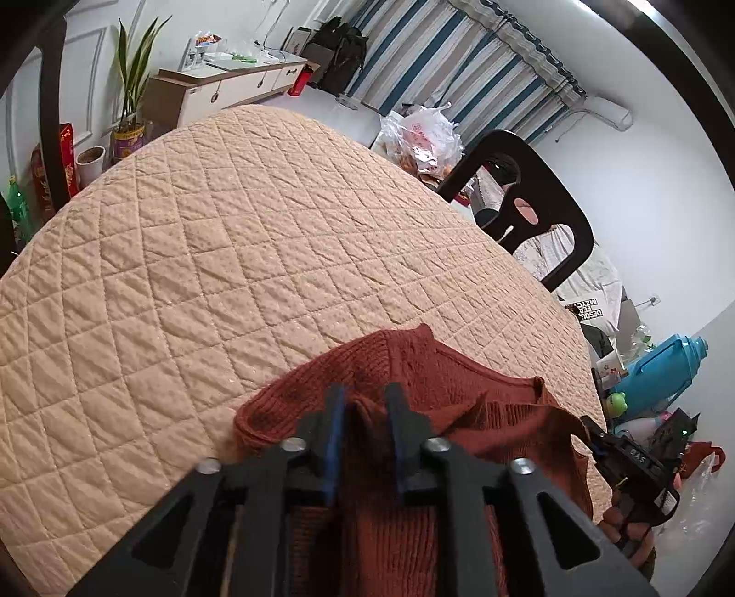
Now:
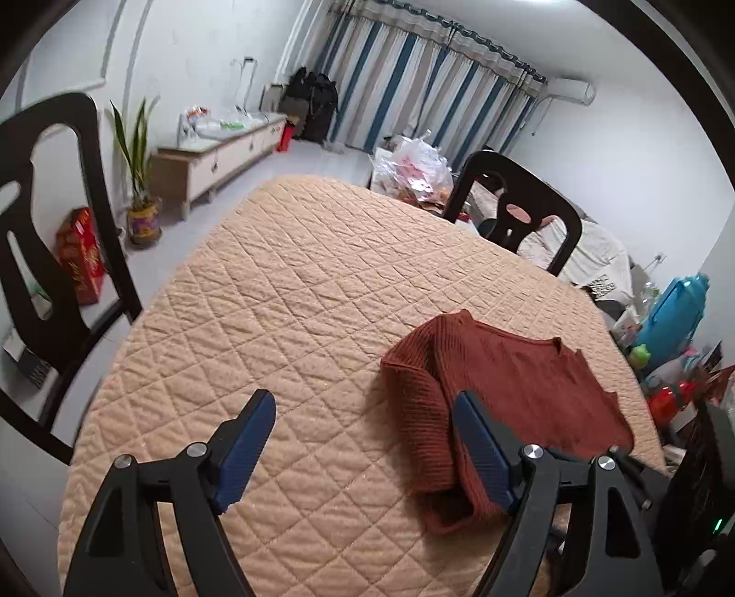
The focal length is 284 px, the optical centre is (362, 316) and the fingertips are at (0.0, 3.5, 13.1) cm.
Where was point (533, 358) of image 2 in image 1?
[503, 407]
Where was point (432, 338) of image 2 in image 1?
[357, 371]
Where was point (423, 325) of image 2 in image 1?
[348, 344]
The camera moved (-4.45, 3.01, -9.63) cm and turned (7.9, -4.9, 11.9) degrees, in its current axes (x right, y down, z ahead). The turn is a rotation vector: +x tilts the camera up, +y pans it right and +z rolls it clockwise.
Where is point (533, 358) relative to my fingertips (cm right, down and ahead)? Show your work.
Same point in image 1: (503, 407)
Lens distortion: noticeable, but triangulation still works here
Corrected for the turn = (503, 407) rotated by (-7.9, 4.9, -11.9) degrees = (565, 420)
Parallax in y = 420 − 358 = 62 px
Pixels from centre = 420 − 316 = 104 px
Depth = (focal length × move down − pixels from centre × move ahead) ÷ parallax = (284 × 3.01 − 104 × (-9.63)) ÷ 62 = (854.84 − (-1001.52)) ÷ 62 = 1856.36 ÷ 62 = 29.9 cm
Right of the camera ≈ 20.9 cm
Down from the camera ≈ 5.3 cm
Offset = (right, down, depth) − fingertips = (20.9, 5.3, 29.9) − (0.0, 3.5, 13.1) = (20.9, 1.8, 16.8) cm
Between the fingers? no
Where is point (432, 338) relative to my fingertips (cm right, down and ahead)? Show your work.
Same point in image 1: (357, 371)
Lens distortion: small
Corrected for the turn = (357, 371) rotated by (-7.9, 4.9, -11.9) degrees = (398, 410)
Parallax in y = 410 − 338 = 72 px
Pixels from centre = 410 − 316 = 94 px
Depth = (focal length × move down − pixels from centre × move ahead) ÷ parallax = (284 × 3.01 − 94 × (-9.63)) ÷ 72 = (854.84 − (-905.22)) ÷ 72 = 1760.06 ÷ 72 = 24.4 cm
Right of the camera ≈ 6.2 cm
Down from the camera ≈ 2.0 cm
Offset = (right, down, depth) − fingertips = (6.2, 2.0, 24.4) − (0.0, 3.5, 13.1) = (6.2, -1.5, 11.3) cm
Between the fingers? no
